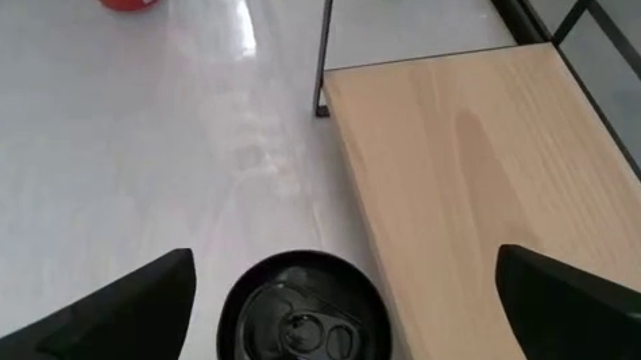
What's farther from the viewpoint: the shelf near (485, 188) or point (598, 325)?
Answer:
The shelf near (485, 188)
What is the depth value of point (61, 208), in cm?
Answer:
28.0 centimetres
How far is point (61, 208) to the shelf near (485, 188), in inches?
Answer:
10.6 inches
